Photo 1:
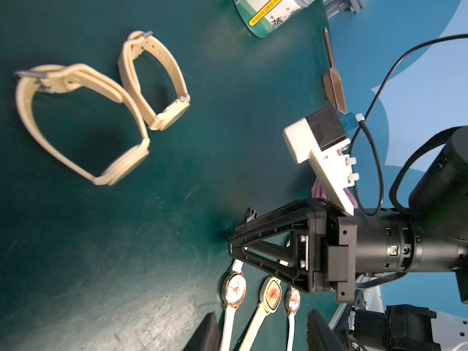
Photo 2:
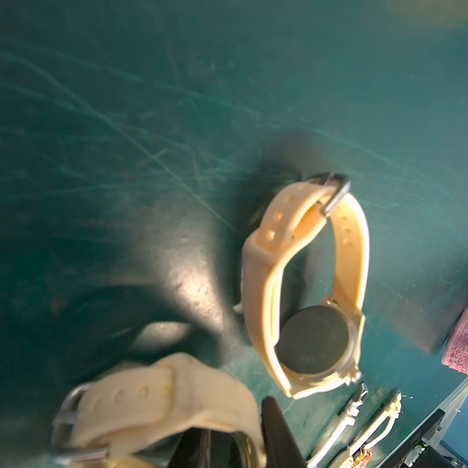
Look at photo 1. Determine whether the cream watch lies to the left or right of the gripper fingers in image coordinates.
Left.
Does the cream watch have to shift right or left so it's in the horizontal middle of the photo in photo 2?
Left.
